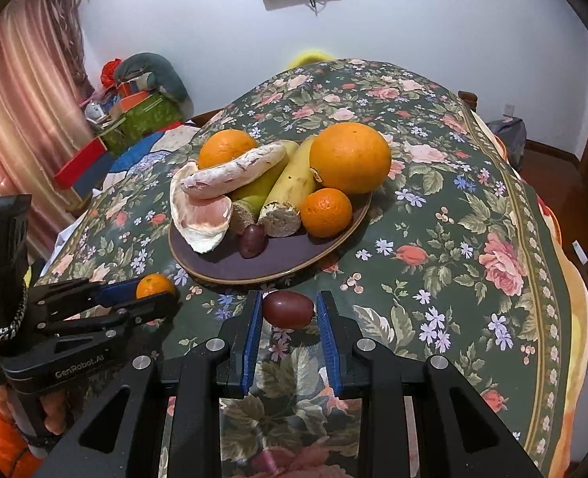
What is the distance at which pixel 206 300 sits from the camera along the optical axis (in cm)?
17.4

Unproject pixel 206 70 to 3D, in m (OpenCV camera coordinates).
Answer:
(-0.553, -1.084, 1.228)

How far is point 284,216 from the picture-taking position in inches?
7.21

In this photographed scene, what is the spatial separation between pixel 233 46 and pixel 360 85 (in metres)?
1.165

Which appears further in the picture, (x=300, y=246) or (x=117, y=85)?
(x=117, y=85)

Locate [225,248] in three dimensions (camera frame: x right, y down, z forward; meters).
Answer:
(-0.057, 0.008, 0.201)

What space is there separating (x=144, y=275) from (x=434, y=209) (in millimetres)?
277

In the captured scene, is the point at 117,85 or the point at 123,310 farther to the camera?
the point at 117,85

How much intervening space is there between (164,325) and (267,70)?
148.7cm

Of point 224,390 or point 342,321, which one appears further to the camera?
point 342,321

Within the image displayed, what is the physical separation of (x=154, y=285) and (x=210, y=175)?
9.6 cm

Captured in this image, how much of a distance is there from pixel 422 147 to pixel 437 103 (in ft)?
0.660

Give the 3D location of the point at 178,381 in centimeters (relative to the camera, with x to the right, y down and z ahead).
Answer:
(-3.6, 4.5, 6.1)

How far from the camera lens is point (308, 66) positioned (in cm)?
49.9

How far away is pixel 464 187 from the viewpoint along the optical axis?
0.652ft

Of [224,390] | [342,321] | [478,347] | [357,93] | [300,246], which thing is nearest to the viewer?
[224,390]

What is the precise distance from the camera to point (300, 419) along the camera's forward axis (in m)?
0.105

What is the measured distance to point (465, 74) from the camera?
895 millimetres

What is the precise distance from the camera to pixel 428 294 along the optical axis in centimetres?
14.2

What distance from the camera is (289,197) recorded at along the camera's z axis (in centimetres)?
18.1

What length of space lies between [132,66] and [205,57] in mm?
524

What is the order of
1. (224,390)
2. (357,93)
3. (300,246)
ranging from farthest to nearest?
(357,93), (300,246), (224,390)

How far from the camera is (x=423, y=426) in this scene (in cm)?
5.0
